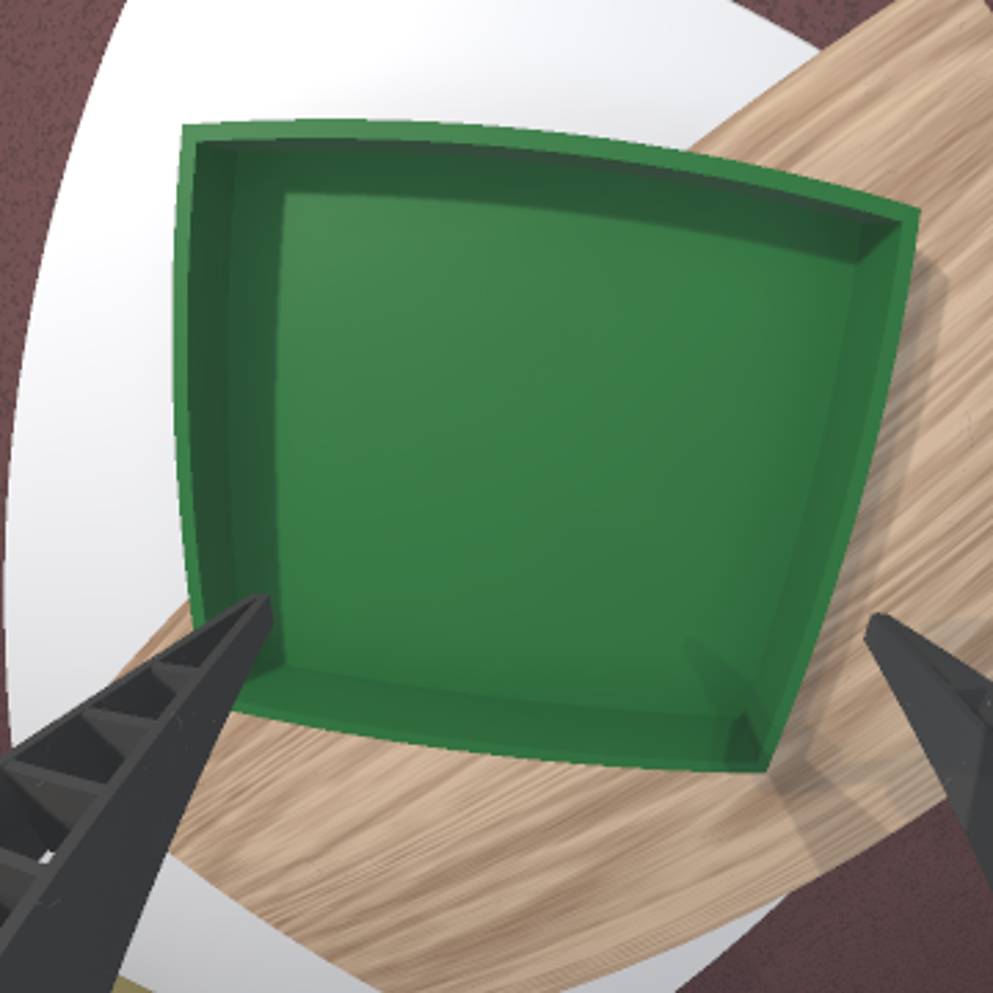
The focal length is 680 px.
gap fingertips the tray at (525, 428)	16.0 centimeters.
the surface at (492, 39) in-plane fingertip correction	Left: 2.4 centimeters and up: 14.1 centimeters.
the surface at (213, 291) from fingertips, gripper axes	Left: 13.2 centimeters, up: 4.8 centimeters and forward: 15.1 centimeters.
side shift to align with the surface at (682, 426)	Right: 5.1 centimeters.
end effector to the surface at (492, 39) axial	16.7 centimeters.
